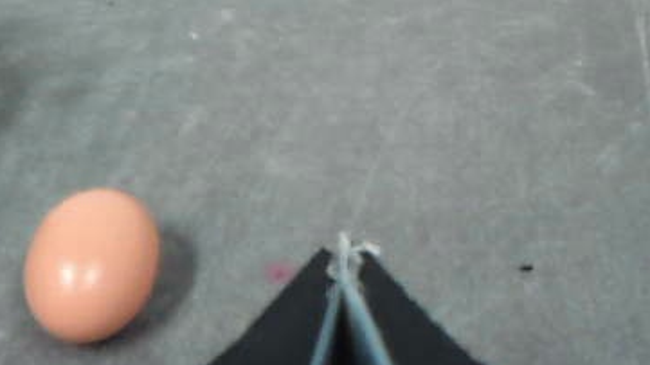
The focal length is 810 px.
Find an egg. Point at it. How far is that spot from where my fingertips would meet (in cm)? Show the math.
Where the fingertips would meet: pixel (350, 265), depth ≈ 13.4 cm
Egg: pixel (94, 250), depth ≈ 26.6 cm
Ahead = object depth − fingertip depth = 26.6 − 13.4 = 13.2 cm
Right of the fingertips ≈ -8.4 cm
Down from the fingertips ≈ 2.1 cm
Distance = √(ahead² + right² + down²) = √(13.2² + (-8.4)² + 2.1²) = 15.8 cm
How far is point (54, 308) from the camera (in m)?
0.258
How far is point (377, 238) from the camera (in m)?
0.309
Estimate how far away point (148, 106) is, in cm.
40.0
